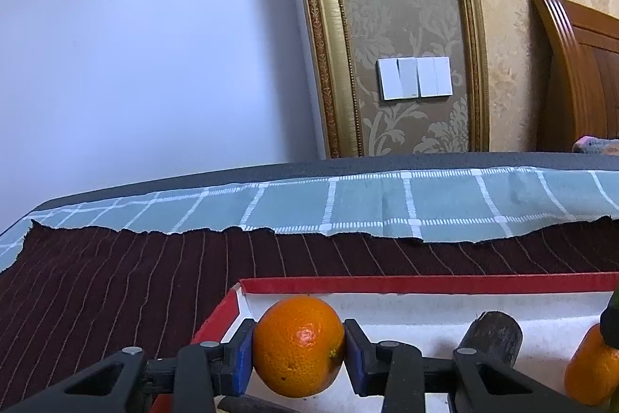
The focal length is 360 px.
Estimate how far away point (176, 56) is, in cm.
67.6
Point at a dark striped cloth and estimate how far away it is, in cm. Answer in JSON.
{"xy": [80, 295], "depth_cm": 30.0}
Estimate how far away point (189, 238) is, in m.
0.362
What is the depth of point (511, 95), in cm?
75.9
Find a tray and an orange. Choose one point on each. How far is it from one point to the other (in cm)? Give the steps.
Tray: at (427, 312), depth ≈ 20.6 cm
Orange: at (298, 336), depth ≈ 12.5 cm
Offset across the image ≈ 7.9 cm
Depth offset = 20.6 - 12.5 = 8.1 cm
Straight-line distance = √(offset across the image² + depth offset²) = √(7.9² + 8.1²) = 11.3 cm
